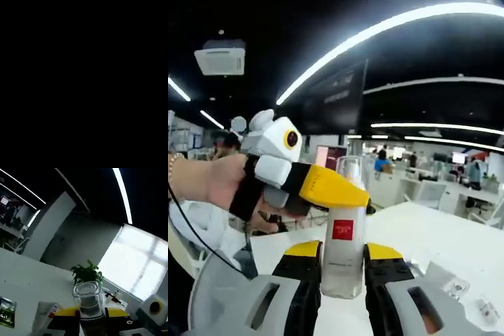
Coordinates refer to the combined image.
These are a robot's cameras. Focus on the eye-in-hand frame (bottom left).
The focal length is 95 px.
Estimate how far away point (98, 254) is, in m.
2.804
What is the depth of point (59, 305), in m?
0.314
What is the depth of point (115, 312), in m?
0.095
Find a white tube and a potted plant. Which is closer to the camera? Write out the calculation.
White tube: pixel (55, 308), depth ≈ 28.8 cm
Potted plant: pixel (87, 274), depth ≈ 107.6 cm
Comparison: 28.8 < 107.6
Closer: white tube
